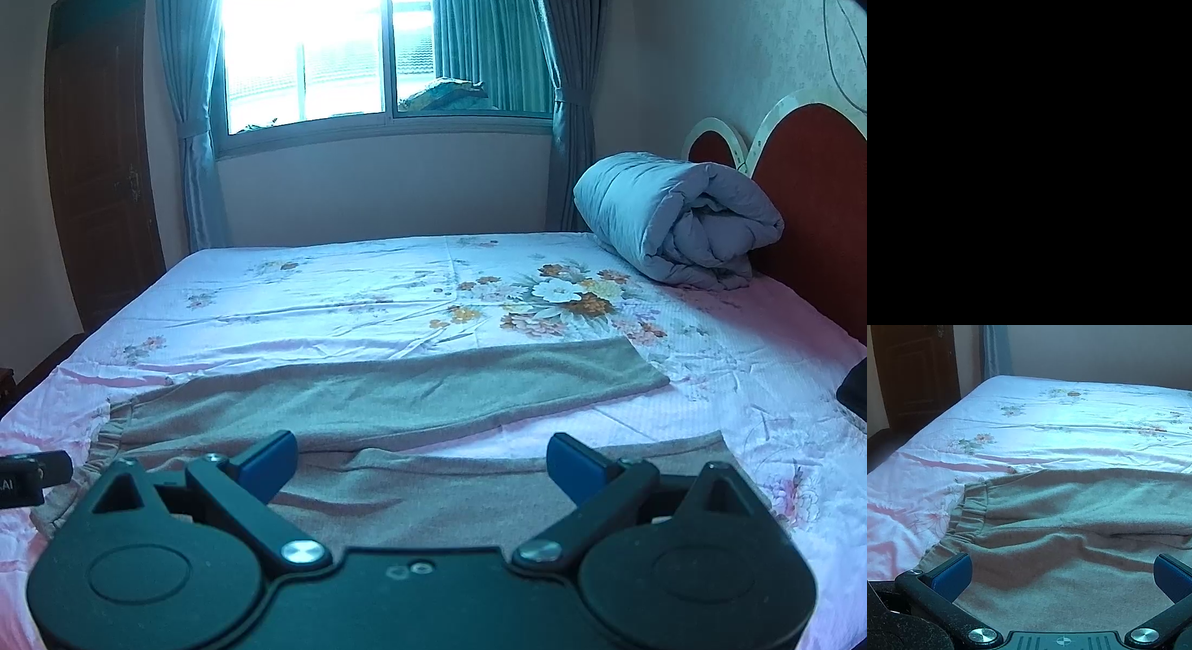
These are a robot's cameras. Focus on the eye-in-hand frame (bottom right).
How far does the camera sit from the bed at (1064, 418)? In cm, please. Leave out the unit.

87

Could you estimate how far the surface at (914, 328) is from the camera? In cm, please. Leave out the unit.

173

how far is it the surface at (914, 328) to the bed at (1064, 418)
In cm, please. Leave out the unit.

164

